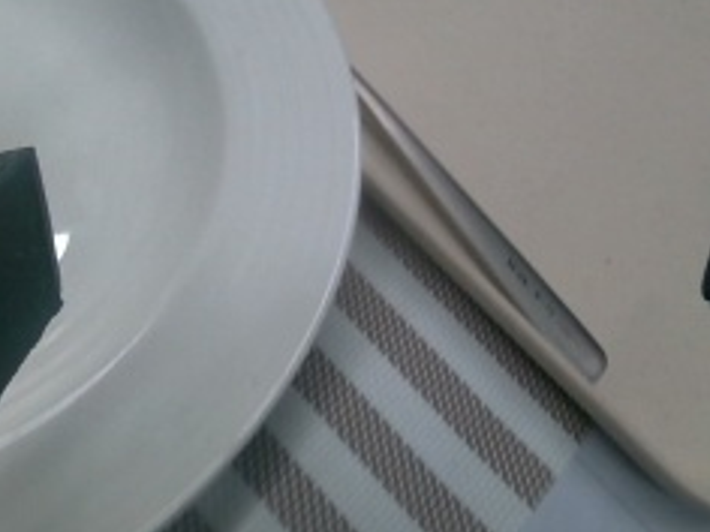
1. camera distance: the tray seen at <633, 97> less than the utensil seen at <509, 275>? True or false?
False.
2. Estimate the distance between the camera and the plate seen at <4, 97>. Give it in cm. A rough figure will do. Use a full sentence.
The plate seen at <4, 97> sits 16 centimetres from the camera.
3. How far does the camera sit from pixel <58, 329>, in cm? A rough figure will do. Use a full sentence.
Relative to the camera, pixel <58, 329> sits at a depth of 14 centimetres.
